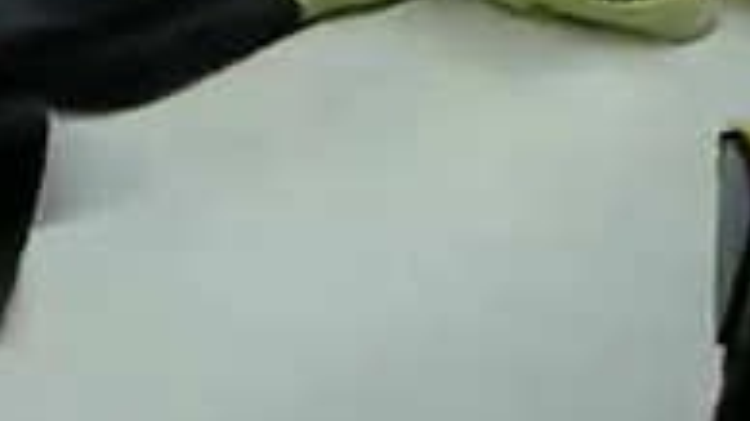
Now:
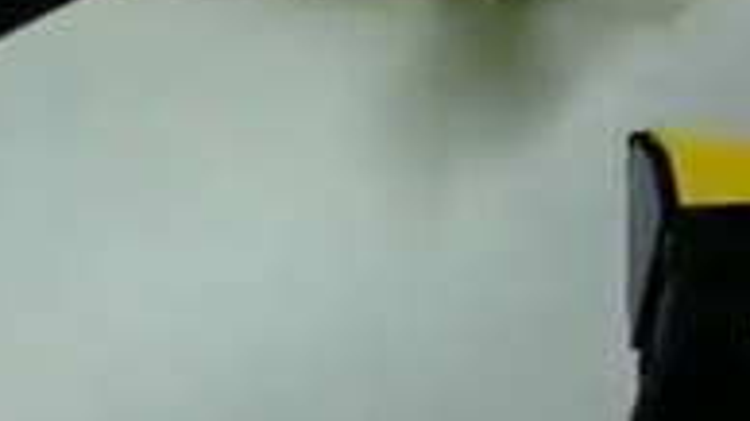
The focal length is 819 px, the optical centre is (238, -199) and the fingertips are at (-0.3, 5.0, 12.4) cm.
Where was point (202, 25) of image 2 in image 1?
[364, 72]
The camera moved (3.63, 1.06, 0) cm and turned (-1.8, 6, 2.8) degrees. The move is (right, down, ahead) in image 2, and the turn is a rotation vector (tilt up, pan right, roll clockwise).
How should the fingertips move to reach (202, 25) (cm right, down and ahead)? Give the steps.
In image 1: (364, 72)
Lens distortion: too large to triangulate
Depth ≈ 27.3 cm
Right of the camera ≈ -1.2 cm
Down from the camera ≈ 7.7 cm
From the fingertips = (right, down, depth) - fingertips = (-1.2, 7.7, 27.3) - (-0.3, 5.0, 12.4) = (-0.9, 2.7, 14.9) cm
Would the fingertips close on that exact spot? no
